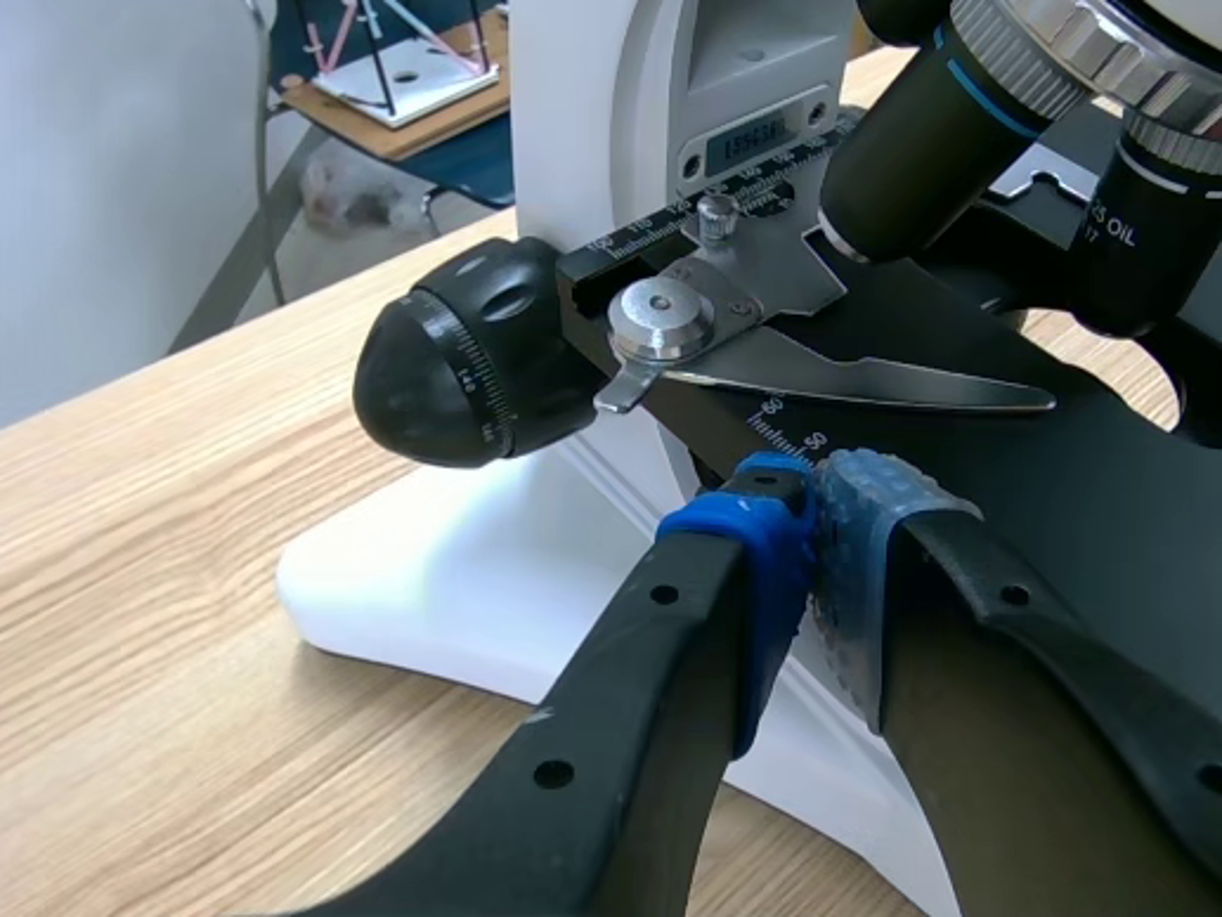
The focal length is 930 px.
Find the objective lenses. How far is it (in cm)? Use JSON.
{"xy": [963, 112], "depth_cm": 13.1}
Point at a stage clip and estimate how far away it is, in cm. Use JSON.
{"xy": [849, 372], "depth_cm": 15.8}
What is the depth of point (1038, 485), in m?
0.15
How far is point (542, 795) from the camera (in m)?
0.07
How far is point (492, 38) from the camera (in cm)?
118.9
